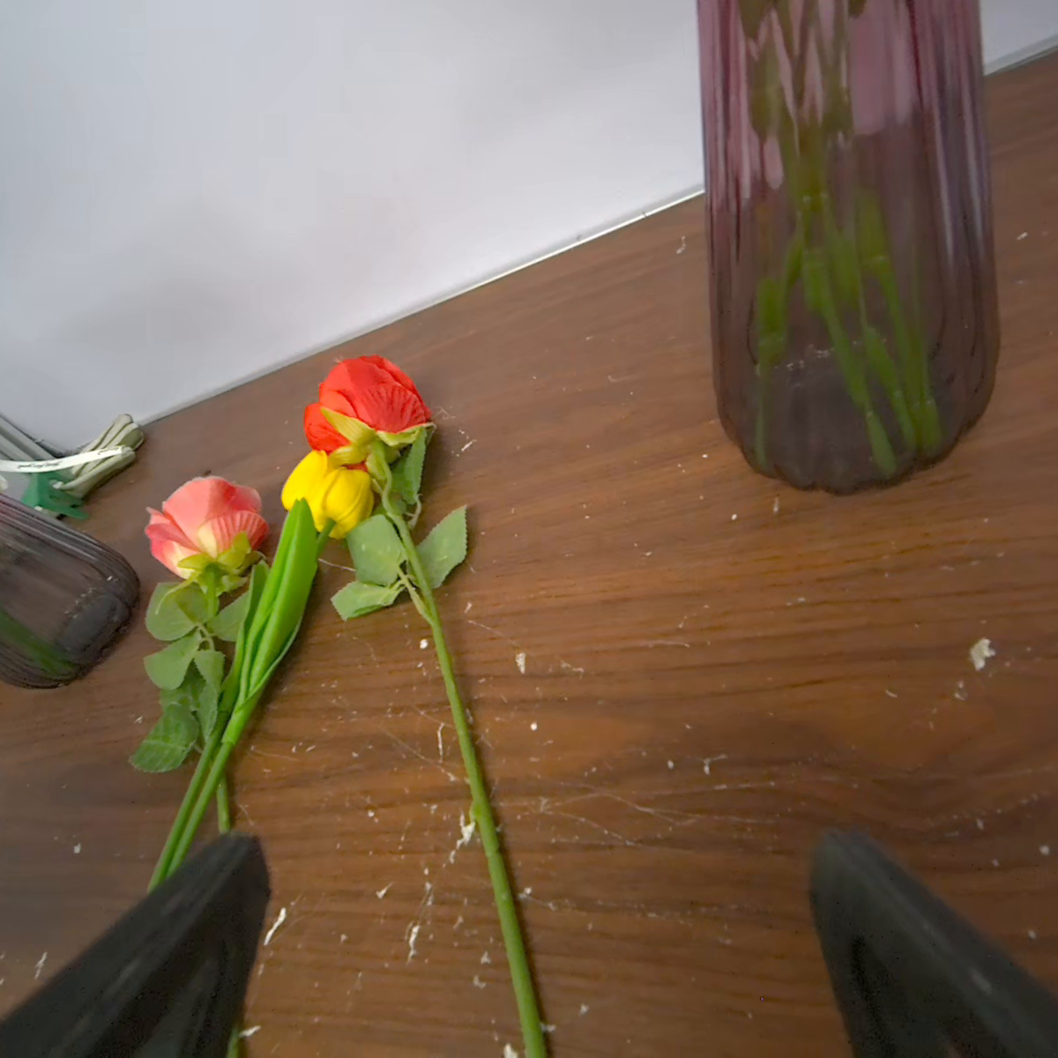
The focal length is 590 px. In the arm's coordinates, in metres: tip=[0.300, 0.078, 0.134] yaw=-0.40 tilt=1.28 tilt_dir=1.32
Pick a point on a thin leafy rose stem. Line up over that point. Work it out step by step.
Thin leafy rose stem: at (417, 567)
Where the gripper would land: (694, 999)
Error right in the image ≈ -0.106 m
Error up in the image ≈ 0.182 m
Image right, in the arm's axes = (cos(yaw), sin(yaw)) = (cos(-0.40), sin(-0.40)) = (0.921, -0.389)
Image up, in the arm's axes = (-sin(yaw), cos(yaw)) = (0.389, 0.921)
Move = error right · image right + error up · image up = -0.106 · (0.921, -0.389) + 0.182 · (0.389, 0.921) = (-0.027, 0.209) m
New position = tip + move = (0.300, 0.078) + (-0.027, 0.209) = (0.273, 0.287) m
Distance to move = √((-0.027)² + 0.209²) = 0.211 m
Already lined up (within 0.02 m)? 0.211 ≥ 0.02, so no
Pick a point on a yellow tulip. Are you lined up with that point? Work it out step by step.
Yellow tulip: at (335, 490)
Where the gripper would land: (694, 999)
Error right in the image ≈ -0.160 m
Error up in the image ≈ 0.245 m
Image right, in the arm's axes = (cos(yaw), sin(yaw)) = (cos(-0.40), sin(-0.40)) = (0.921, -0.389)
Image up, in the arm's axes = (-sin(yaw), cos(yaw)) = (0.389, 0.921)
Move = error right · image right + error up · image up = -0.160 · (0.921, -0.389) + 0.245 · (0.389, 0.921) = (-0.052, 0.288) m
New position = tip + move = (0.300, 0.078) + (-0.052, 0.288) = (0.248, 0.366) m
Distance to move = √((-0.052)² + 0.288²) = 0.293 m
Lined up (within 0.02 m)? 0.293 ≥ 0.02, so no
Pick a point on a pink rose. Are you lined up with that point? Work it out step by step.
Pink rose: at (212, 512)
Where the gripper would land: (694, 999)
Error right in the image ≈ -0.249 m
Error up in the image ≈ 0.250 m
Image right, in the arm's axes = (cos(yaw), sin(yaw)) = (cos(-0.40), sin(-0.40)) = (0.921, -0.389)
Image up, in the arm's axes = (-sin(yaw), cos(yaw)) = (0.389, 0.921)
Move = error right · image right + error up · image up = -0.249 · (0.921, -0.389) + 0.250 · (0.389, 0.921) = (-0.132, 0.327) m
New position = tip + move = (0.300, 0.078) + (-0.132, 0.327) = (0.168, 0.405) m
Distance to move = √((-0.132)² + 0.327²) = 0.353 m
Lined up (within 0.02 m)? 0.353 ≥ 0.02, so no
